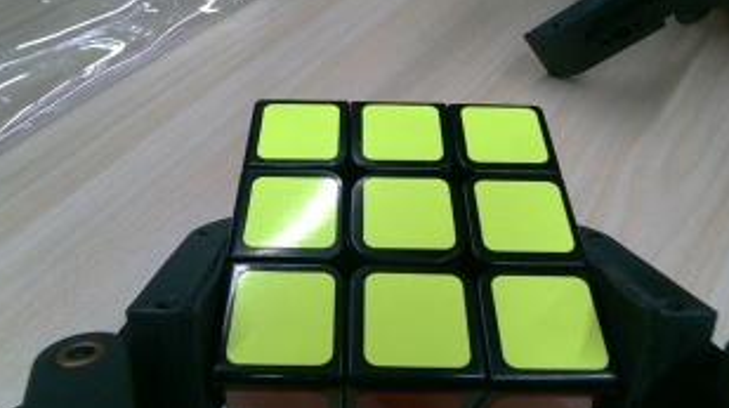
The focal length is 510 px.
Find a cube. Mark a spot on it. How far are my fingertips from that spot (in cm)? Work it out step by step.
Where the fingertips would meet: pixel (392, 265), depth ≈ 11.4 cm
Cube: pixel (414, 359), depth ≈ 6.7 cm
Forward = object depth - fingertip depth = 6.7 - 11.4 = -4.7 cm
Right of the fingertips ≈ -0.1 cm
Down from the fingertips ≈ 0.9 cm
Straight-line distance = sqrt(forward^2 + right^2 + down^2) = sqrt((-4.7)^2 + (-0.1)^2 + 0.9^2) = 4.8 cm
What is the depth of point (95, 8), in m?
0.21
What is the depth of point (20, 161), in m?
0.16
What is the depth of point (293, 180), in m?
0.08
